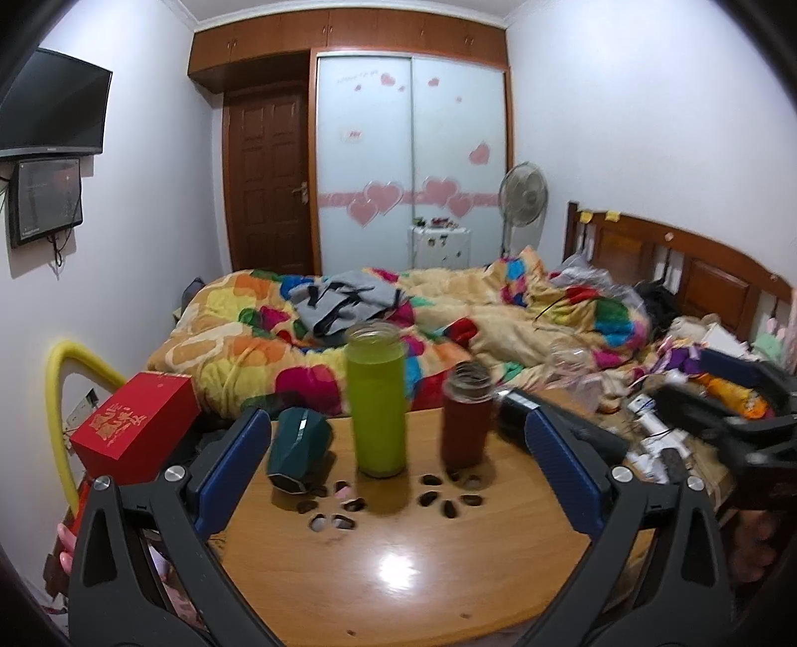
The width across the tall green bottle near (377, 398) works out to 0.058 m.
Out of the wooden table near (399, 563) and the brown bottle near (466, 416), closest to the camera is the wooden table.
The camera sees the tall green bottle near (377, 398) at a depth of 0.288 m.
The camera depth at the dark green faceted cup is 0.292 m.
